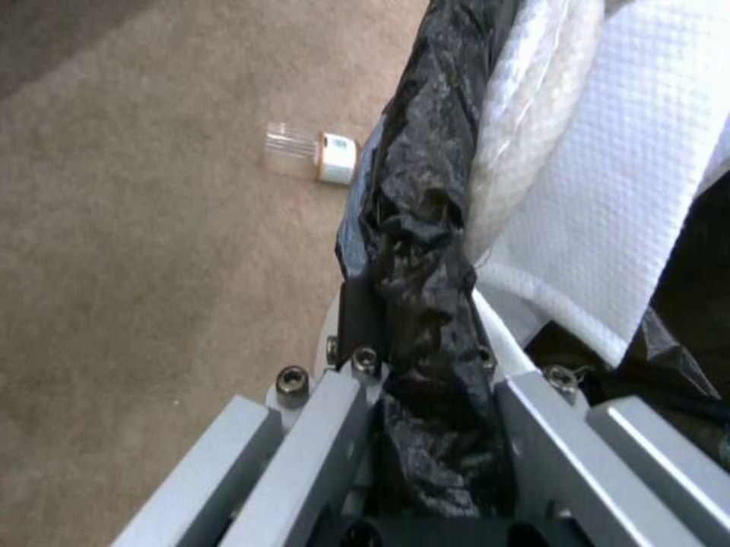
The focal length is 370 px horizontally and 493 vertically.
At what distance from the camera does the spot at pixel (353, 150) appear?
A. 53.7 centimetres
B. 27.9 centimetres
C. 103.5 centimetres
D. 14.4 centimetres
A
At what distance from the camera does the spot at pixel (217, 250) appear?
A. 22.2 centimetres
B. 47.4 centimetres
B
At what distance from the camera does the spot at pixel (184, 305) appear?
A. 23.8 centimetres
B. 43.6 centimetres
B
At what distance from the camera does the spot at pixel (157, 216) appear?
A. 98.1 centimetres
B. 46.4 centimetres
B
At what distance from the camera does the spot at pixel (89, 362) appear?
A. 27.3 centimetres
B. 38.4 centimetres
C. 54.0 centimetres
B
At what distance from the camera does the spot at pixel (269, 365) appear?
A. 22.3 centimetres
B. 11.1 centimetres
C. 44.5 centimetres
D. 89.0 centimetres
C
